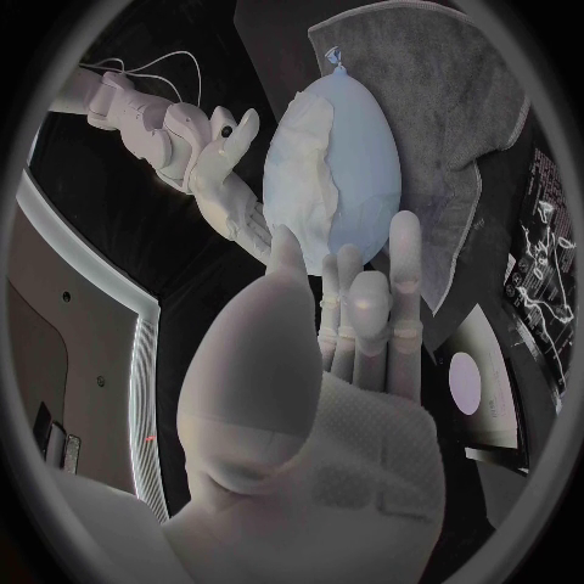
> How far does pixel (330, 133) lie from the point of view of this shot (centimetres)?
Pixel (330, 133) sits 10.6 cm from the camera.
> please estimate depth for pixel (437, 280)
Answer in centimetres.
In this image, the depth of pixel (437, 280) is roughly 19.1 cm.
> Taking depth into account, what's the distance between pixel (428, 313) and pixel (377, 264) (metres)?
In the real scene, pixel (428, 313) and pixel (377, 264) are separated by 0.160 m, point to point.
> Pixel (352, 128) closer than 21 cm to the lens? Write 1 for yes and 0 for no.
1
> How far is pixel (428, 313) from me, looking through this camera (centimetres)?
Looking through the camera, pixel (428, 313) is about 24.5 cm away.
